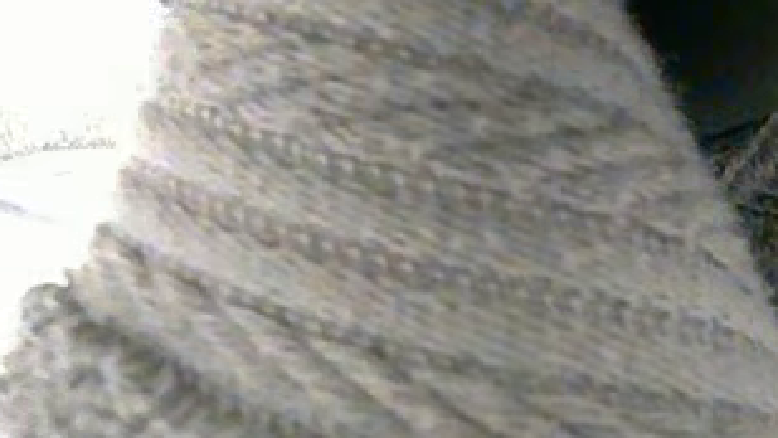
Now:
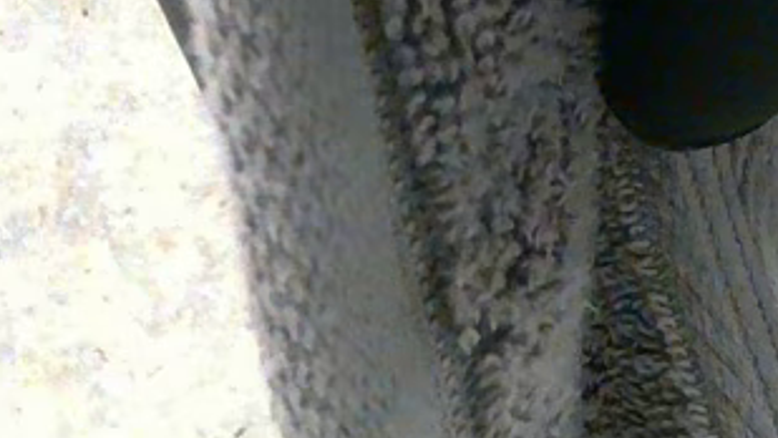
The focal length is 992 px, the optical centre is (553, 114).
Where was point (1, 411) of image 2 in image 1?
out of view
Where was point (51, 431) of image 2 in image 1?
out of view
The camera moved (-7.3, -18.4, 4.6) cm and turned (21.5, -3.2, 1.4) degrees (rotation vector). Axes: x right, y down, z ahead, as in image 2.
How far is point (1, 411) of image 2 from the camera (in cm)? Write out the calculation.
In image 1: out of view, so can't triangulate
Estimated depth ≈ 58.1 cm
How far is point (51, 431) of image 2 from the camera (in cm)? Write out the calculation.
In image 1: out of view, so can't triangulate
Estimated depth ≈ 58.9 cm
